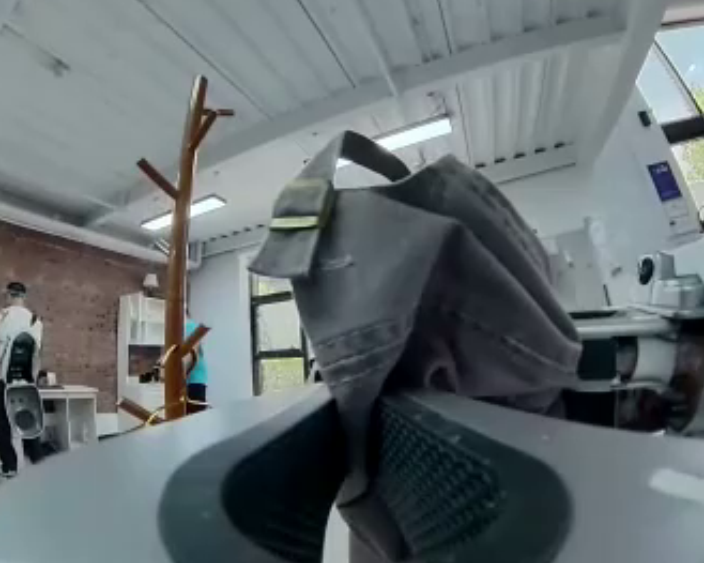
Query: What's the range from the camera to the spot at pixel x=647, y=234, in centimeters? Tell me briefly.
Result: Somewhere near 272 centimeters.
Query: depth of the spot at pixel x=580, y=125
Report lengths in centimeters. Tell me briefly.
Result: It's about 268 centimeters away.
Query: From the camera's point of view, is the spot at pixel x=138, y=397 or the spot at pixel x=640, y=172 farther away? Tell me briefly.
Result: I'd go with the spot at pixel x=138, y=397.
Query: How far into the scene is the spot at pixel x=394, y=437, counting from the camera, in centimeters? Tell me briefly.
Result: About 10 centimeters.
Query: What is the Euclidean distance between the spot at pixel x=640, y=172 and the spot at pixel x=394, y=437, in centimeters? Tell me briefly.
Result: About 439 centimeters apart.
